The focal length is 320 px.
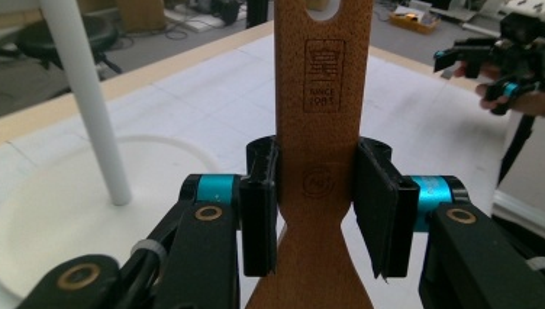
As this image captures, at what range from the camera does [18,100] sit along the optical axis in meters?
1.531

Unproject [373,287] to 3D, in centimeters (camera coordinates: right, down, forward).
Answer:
(9.0, 11.9, 28.0)

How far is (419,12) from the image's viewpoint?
2930 mm

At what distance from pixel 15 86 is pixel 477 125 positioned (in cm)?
199.6

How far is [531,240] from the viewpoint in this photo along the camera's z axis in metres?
0.421

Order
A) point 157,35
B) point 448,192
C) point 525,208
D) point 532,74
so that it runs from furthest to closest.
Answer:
1. point 157,35
2. point 525,208
3. point 532,74
4. point 448,192

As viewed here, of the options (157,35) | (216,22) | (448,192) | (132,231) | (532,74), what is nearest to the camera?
(448,192)

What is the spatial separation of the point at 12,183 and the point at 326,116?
0.378 meters

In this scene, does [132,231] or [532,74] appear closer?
[132,231]

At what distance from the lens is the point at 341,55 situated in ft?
0.293

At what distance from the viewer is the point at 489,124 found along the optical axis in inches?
19.82

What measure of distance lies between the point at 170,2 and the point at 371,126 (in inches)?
100.90

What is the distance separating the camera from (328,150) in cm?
9.7

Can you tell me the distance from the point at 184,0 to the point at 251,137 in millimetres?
2498

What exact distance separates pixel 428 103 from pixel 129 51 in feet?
6.580

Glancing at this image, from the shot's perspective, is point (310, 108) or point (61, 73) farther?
point (61, 73)

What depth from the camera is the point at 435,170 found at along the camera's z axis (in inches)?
15.98

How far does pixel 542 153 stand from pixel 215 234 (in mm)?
2134

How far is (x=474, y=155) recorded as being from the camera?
43.6cm

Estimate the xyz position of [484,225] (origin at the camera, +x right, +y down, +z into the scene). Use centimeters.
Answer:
(4.4, 1.5, 6.3)

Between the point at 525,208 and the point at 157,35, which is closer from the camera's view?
the point at 525,208

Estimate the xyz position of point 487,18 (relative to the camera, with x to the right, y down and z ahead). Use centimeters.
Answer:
(243.3, -154.0, 339.4)

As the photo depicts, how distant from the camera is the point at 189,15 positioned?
2.484m
